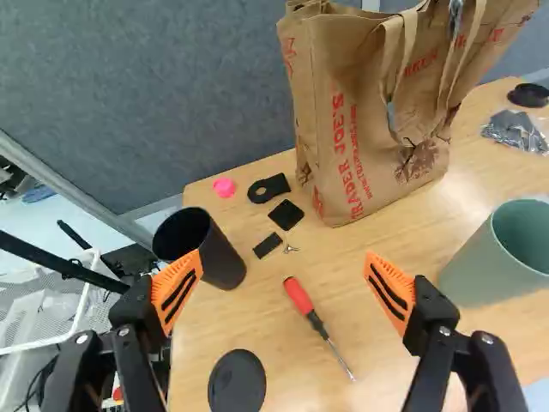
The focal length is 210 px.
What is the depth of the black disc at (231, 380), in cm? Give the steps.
Physical size ≈ 9.0 cm
Endpoints: (209, 380), (265, 380)
Size in pixels = 265 - 209 = 56 px
Depth = focal length * physical size / size in pixels = 210 * 9.0 / 56 = 33.8 cm
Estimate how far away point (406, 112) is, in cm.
32.8
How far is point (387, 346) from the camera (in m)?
0.297
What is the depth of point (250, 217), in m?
0.496
